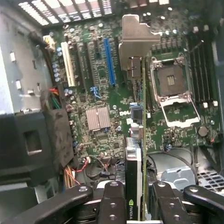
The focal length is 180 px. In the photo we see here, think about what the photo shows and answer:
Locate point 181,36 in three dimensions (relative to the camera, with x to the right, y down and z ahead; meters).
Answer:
(0.139, -0.151, 0.356)

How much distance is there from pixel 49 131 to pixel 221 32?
0.34 m

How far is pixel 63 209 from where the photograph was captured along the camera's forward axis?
85 mm

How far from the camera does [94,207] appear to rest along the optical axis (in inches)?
3.72

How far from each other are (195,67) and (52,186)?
34.5 cm

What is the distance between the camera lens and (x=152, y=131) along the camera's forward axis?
1.232 ft

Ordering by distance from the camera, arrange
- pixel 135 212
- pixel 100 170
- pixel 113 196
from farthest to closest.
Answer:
pixel 100 170 > pixel 135 212 > pixel 113 196

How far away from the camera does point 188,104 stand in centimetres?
36.6

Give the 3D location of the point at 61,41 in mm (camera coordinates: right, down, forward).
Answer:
(-100, -141, 374)

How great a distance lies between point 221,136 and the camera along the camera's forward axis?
14.23 inches

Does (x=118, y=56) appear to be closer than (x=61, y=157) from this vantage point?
No

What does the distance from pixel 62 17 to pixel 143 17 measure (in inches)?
5.99

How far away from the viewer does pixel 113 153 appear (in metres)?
0.38

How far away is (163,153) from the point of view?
36.5cm

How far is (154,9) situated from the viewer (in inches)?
13.88

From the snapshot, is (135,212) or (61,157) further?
(61,157)

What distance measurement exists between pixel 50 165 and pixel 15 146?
0.06 m
